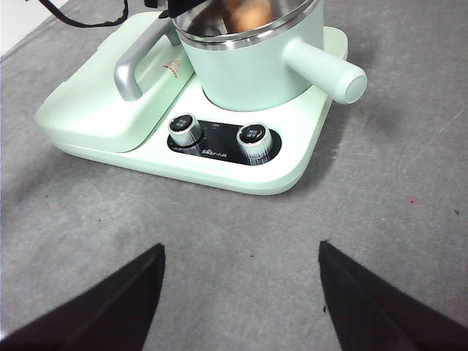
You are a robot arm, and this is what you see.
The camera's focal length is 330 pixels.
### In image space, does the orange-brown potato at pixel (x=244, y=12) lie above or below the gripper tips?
above

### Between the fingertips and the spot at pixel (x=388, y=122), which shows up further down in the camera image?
the fingertips

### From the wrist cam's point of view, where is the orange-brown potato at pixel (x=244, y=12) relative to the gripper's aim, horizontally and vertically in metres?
right by 0.005 meters, up by 0.104 meters

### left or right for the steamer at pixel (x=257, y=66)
right

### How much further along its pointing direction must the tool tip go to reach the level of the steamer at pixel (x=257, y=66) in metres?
0.236 meters

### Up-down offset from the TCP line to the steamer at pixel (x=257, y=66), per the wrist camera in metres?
up by 0.054 meters

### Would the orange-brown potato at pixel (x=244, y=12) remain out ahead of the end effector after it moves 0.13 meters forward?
yes

